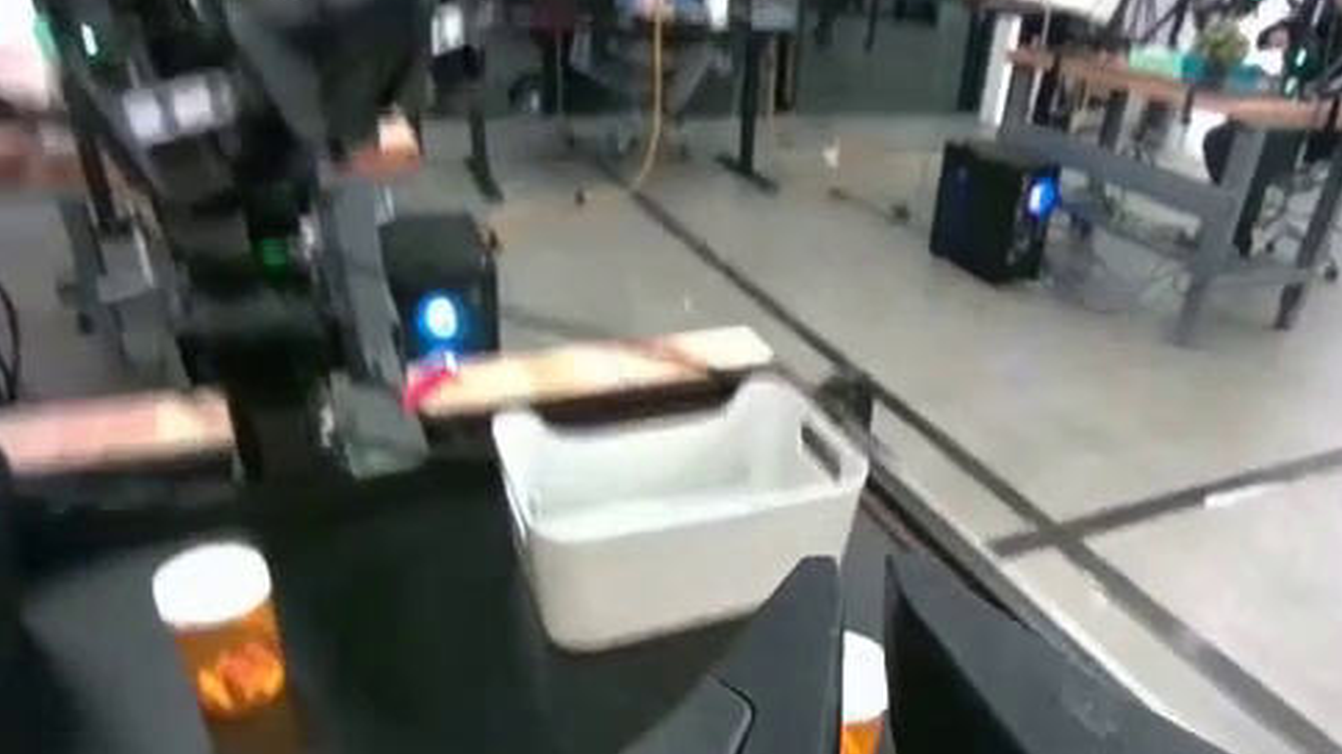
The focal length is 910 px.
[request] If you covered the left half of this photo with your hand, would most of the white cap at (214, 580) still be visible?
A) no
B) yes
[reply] A
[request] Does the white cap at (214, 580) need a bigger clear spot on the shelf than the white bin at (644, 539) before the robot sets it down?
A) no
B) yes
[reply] A
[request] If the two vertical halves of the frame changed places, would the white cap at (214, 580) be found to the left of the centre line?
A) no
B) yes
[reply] A
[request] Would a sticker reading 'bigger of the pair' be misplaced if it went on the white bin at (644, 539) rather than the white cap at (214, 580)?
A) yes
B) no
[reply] B
